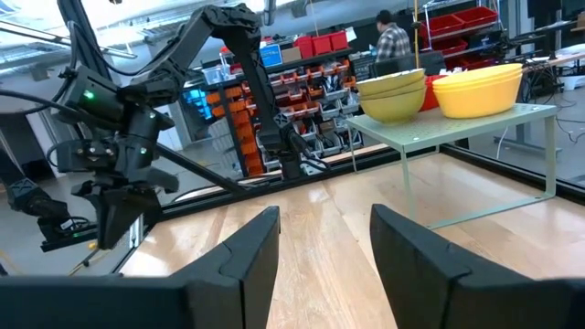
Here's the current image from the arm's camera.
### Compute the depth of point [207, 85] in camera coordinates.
about 2.658 meters

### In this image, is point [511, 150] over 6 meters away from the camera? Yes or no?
no

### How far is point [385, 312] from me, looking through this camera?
about 0.312 meters

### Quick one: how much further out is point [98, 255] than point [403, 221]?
about 0.534 meters

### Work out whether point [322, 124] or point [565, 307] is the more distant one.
point [322, 124]

